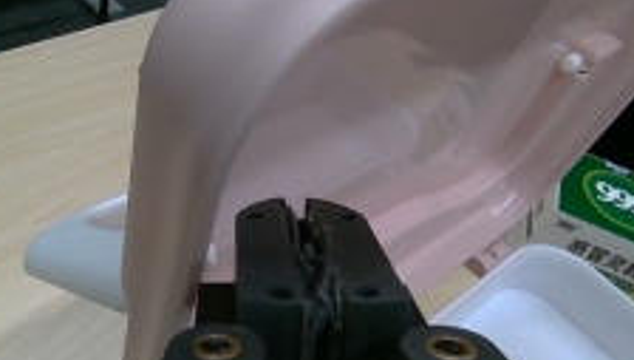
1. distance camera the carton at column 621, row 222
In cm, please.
41 centimeters
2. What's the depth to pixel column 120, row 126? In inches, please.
18 inches
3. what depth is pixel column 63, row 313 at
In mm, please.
335 millimeters
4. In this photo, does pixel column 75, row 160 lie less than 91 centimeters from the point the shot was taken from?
Yes
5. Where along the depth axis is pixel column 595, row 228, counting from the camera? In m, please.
0.40 meters
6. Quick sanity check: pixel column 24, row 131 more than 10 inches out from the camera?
Yes
